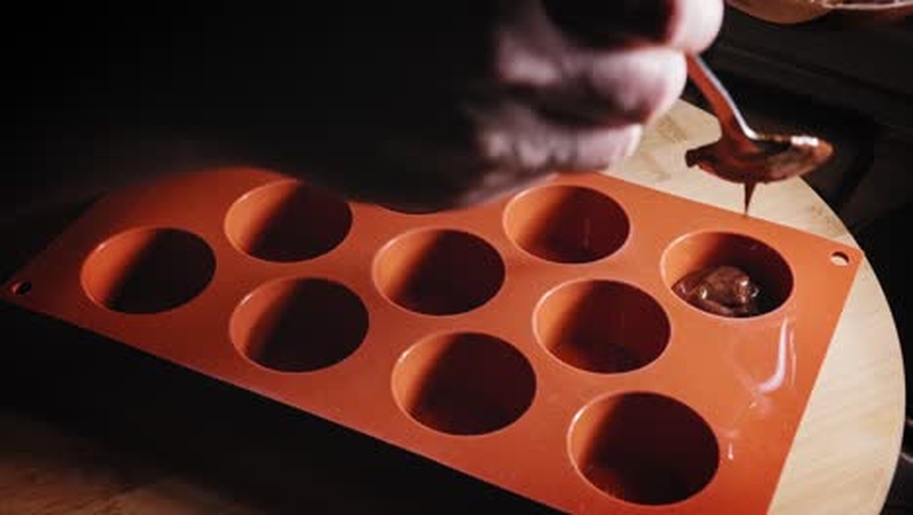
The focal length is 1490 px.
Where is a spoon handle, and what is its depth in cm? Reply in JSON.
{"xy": [720, 104], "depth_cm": 50.5}
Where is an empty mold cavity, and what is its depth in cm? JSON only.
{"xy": [644, 449], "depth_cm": 54.2}
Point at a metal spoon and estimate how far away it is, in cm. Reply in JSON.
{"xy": [748, 143], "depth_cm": 52.0}
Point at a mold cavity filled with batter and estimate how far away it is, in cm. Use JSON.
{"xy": [728, 274], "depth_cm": 58.6}
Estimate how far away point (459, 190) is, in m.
0.398
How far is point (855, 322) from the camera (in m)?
0.580
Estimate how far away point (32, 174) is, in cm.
37.9
